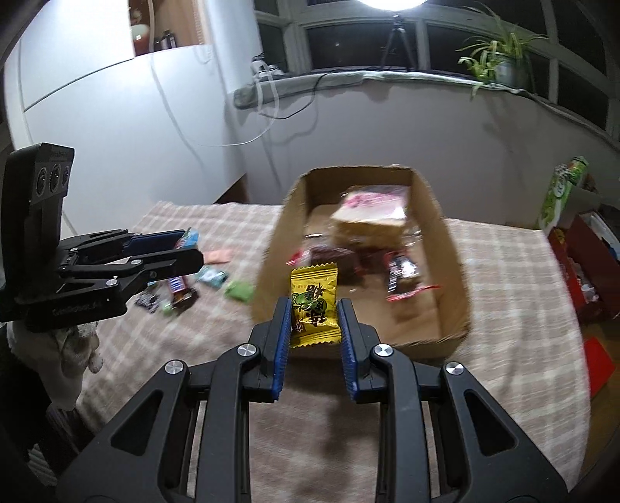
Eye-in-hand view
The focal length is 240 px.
From the camera's point of view, is the green packet located at (x=238, y=290) more than 5in away? Return a boolean. true
Which has the larger depth value, the chocolate bar located at (x=178, y=290) or the open cardboard box located at (x=452, y=248)? chocolate bar
At what distance from the camera does the yellow snack packet located at (x=315, y=306) appear (inches)? 4.8
Compare the depth of the point at (x=257, y=244) and the point at (x=133, y=186). Which is farther? point at (x=133, y=186)
i need the depth for the point at (x=422, y=214)
Give it in inches. 10.9
